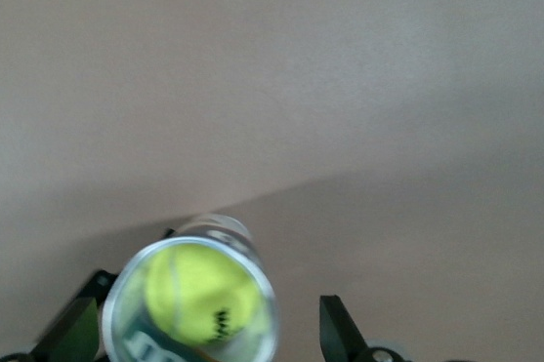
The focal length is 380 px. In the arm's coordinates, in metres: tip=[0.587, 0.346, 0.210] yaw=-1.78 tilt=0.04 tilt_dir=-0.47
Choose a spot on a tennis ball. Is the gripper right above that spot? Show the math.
Tennis ball: pixel (197, 296)
Where the gripper would land: (212, 274)
Gap right in the image ≈ -0.008 m
Gap up in the image ≈ -0.012 m
Image right, in the arm's axes = (cos(yaw), sin(yaw)) = (cos(-1.78), sin(-1.78)) = (-0.208, -0.978)
Image up, in the arm's axes = (-sin(yaw), cos(yaw)) = (0.978, -0.208)
Move = gap right × image right + gap up × image up = -0.008 × (-0.208, -0.978) + (-0.012) × (0.978, -0.208) = (-0.010, 0.010) m
New position = tip + move = (0.587, 0.346) + (-0.010, 0.010) = (0.577, 0.356) m
Distance to move = √((-0.010)² + 0.010²) = 0.014 m
Lined up (within 0.02 m)? 0.014 < 0.02, so yes
